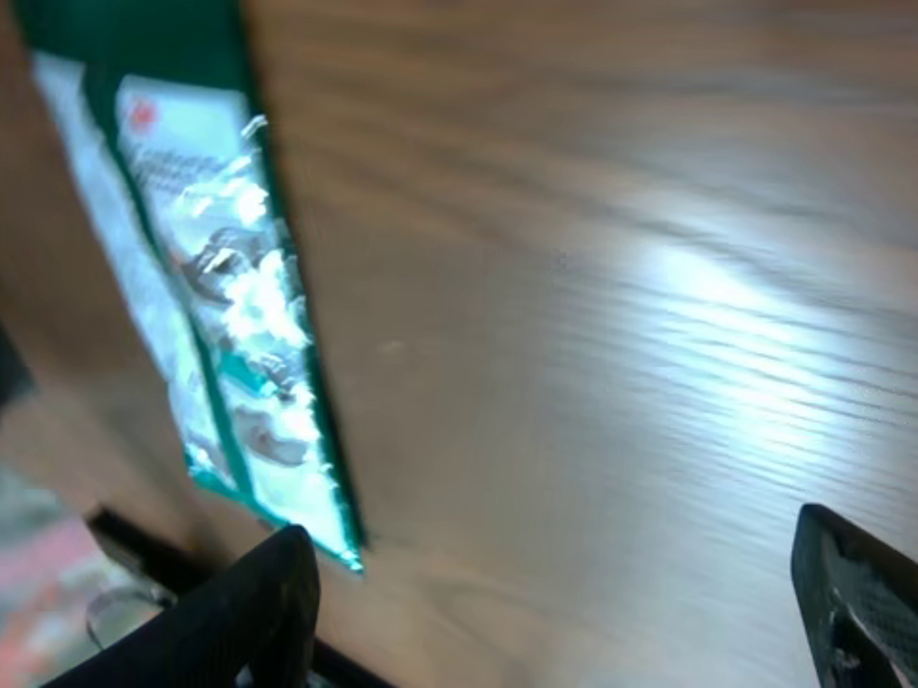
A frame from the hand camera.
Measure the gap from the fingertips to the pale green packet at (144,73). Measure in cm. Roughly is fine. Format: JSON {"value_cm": 23}
